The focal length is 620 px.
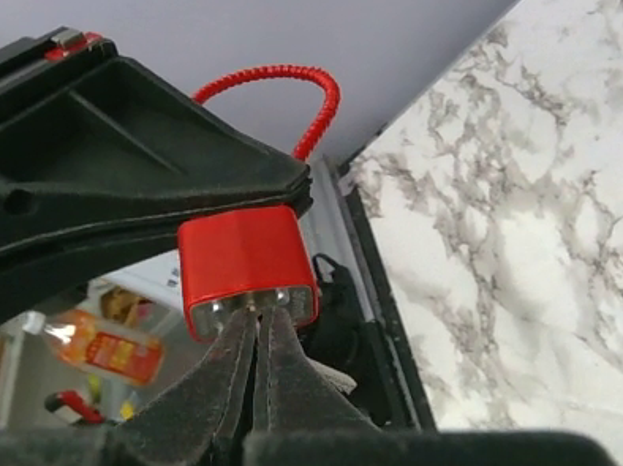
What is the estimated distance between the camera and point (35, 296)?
0.187 m

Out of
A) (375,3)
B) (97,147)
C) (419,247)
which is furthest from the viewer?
(375,3)

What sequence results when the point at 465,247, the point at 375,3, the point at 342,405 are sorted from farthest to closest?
the point at 375,3
the point at 465,247
the point at 342,405

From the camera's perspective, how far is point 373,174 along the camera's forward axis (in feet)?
2.453

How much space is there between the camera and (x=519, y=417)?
483 mm

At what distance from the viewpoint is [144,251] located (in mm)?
187

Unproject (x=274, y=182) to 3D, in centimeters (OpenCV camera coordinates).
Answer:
(-1.1, -1.5, 17.9)

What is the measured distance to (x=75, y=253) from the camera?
18.2 centimetres

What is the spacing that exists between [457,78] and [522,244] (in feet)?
0.801

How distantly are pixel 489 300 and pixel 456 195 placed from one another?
12.9cm

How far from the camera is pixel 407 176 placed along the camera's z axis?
0.702m

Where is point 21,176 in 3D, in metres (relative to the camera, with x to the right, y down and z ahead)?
(-0.087, -0.017, 0.183)

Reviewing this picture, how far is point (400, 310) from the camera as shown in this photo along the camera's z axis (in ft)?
2.050

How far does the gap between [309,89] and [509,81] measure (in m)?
0.245

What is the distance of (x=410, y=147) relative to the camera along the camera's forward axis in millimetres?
719

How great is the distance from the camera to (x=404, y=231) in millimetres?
669

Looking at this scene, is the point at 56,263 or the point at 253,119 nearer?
the point at 56,263

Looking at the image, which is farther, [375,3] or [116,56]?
[375,3]

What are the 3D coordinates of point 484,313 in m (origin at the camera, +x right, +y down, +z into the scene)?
(0.151, 0.070, 0.547)

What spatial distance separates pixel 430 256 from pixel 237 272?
1.601ft

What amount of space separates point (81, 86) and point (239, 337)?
0.389 ft

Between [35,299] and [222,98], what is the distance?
0.603 meters

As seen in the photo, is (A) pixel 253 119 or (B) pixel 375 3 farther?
(A) pixel 253 119
